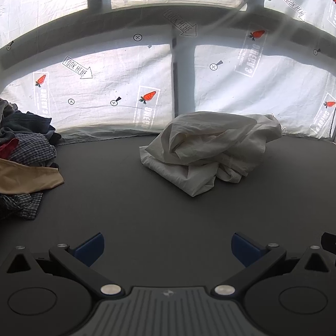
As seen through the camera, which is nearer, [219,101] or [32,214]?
[32,214]

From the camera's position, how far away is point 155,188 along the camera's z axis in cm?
51.2

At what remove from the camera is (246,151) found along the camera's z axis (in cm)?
50.0

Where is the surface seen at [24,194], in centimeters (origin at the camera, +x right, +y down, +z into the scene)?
(-42.7, 6.7, 45.4)

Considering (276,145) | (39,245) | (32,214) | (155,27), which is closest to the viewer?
(39,245)

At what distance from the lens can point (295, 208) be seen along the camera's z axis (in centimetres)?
42.9

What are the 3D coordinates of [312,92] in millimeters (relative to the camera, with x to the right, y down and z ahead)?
(648, -364, 647)

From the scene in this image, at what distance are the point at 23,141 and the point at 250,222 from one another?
710 mm

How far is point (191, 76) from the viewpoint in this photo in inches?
25.45

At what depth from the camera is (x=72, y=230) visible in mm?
403

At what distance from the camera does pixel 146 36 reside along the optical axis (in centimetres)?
55.2

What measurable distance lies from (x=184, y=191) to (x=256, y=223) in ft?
0.634

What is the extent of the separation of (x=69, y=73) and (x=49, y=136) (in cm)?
28.0

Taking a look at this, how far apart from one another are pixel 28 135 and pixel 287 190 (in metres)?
0.864

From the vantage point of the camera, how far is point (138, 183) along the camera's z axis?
53.2 centimetres

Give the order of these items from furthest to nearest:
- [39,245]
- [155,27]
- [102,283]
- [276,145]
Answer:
1. [276,145]
2. [155,27]
3. [39,245]
4. [102,283]

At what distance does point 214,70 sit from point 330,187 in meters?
0.581

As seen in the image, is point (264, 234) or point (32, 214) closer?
point (264, 234)

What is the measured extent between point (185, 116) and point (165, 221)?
0.305 m

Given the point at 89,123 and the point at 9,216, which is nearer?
the point at 9,216

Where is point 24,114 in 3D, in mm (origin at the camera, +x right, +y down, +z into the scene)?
(-567, -231, 589)

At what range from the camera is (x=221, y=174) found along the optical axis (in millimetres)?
523

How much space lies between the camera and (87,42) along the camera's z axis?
0.547 metres
